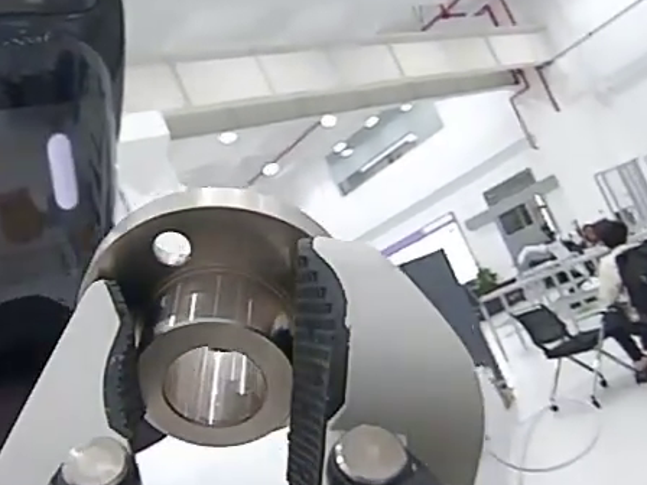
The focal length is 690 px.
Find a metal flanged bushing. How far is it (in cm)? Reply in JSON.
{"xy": [205, 263], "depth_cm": 13.7}
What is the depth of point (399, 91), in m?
6.178
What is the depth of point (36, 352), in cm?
37.1
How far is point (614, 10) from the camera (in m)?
5.685
